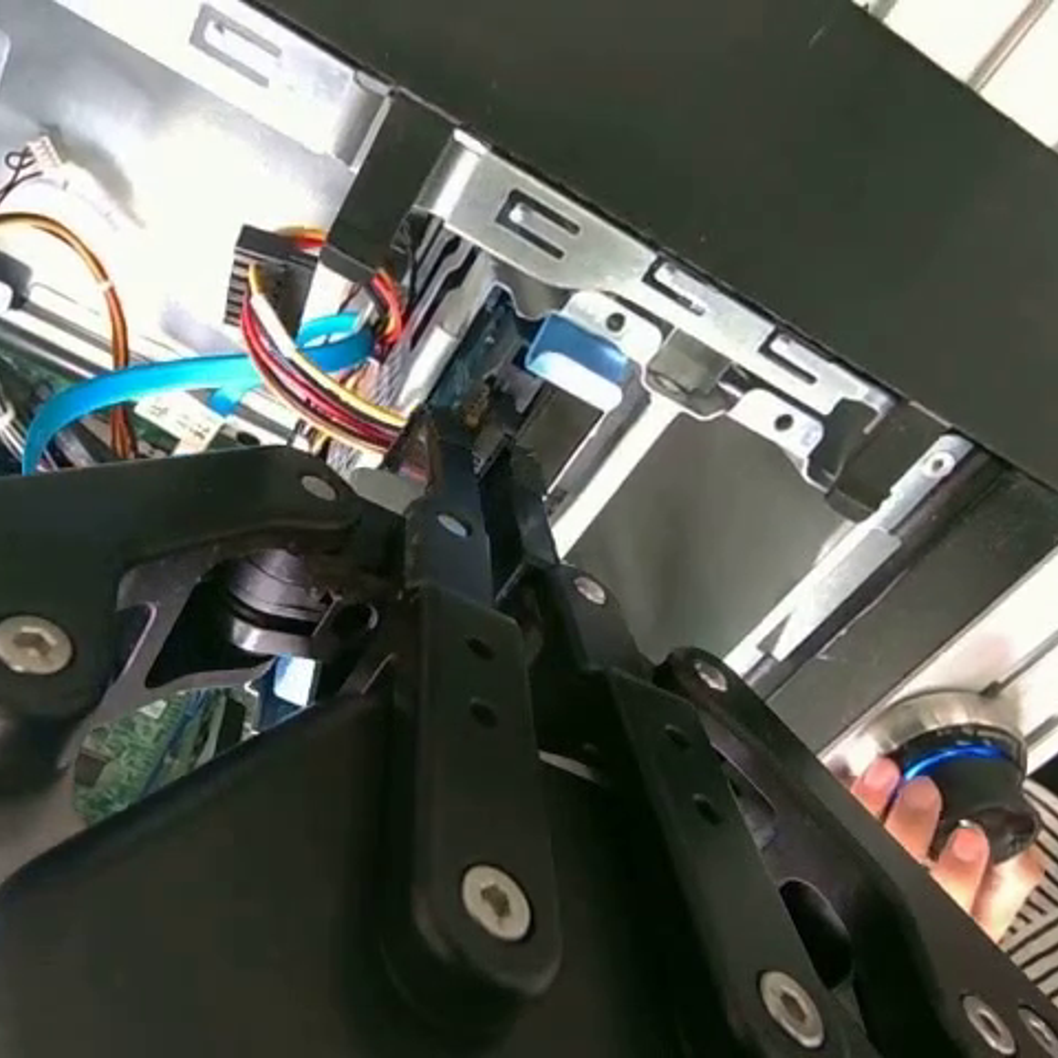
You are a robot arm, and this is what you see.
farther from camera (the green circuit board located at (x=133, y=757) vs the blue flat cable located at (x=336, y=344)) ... the green circuit board
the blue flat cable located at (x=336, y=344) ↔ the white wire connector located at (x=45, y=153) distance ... 0.140 m
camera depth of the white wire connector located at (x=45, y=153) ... 0.276 m
